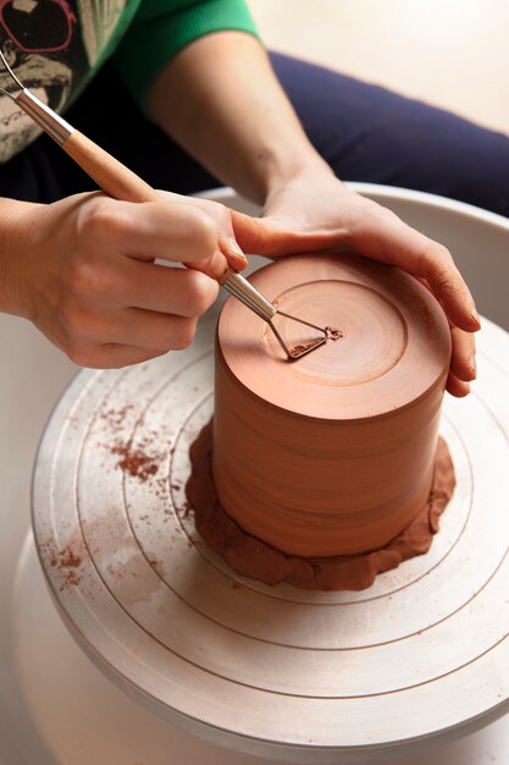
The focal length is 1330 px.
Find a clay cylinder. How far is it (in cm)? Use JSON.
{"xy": [330, 406], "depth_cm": 63.6}
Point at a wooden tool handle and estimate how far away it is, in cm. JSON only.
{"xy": [121, 182], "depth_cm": 61.4}
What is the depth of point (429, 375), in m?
0.65
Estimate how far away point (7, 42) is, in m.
0.74
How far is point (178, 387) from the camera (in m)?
0.80
